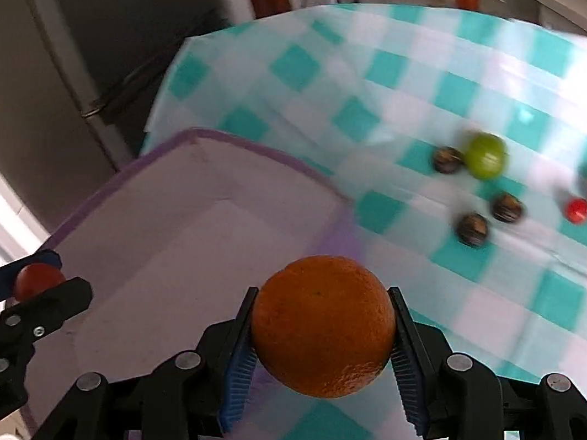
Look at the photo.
the orange near <322, 319> width estimate (mm): 42
